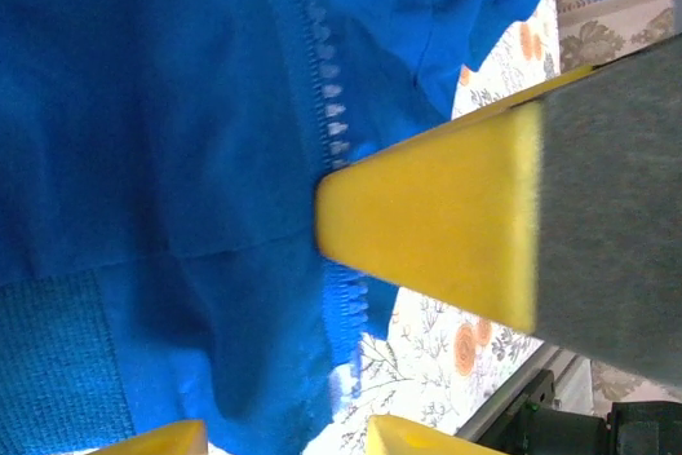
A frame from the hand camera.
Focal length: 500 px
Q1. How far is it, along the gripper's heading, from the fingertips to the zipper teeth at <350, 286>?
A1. 1.8 cm

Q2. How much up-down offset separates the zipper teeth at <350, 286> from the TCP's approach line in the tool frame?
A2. up by 2.3 cm

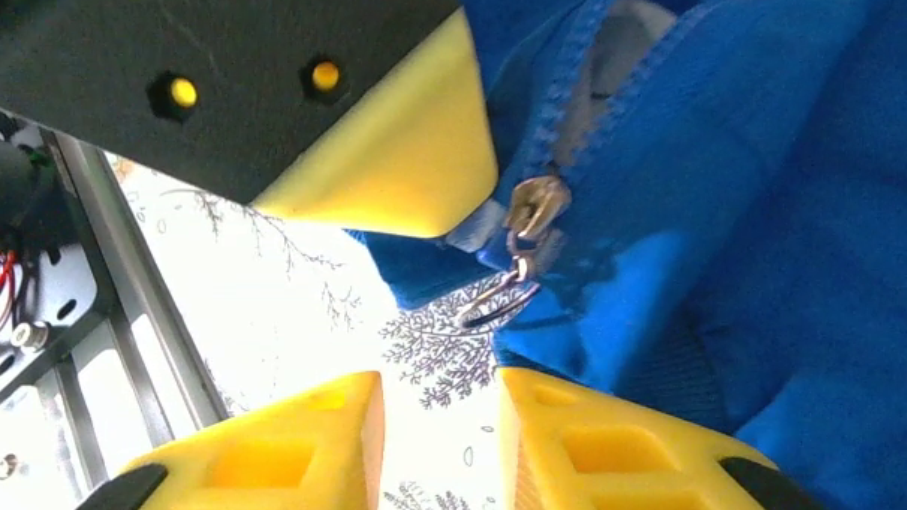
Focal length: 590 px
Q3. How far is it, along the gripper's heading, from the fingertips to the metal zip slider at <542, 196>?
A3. 1.6 cm

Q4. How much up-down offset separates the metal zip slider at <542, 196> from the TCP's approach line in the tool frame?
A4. up by 2.8 cm

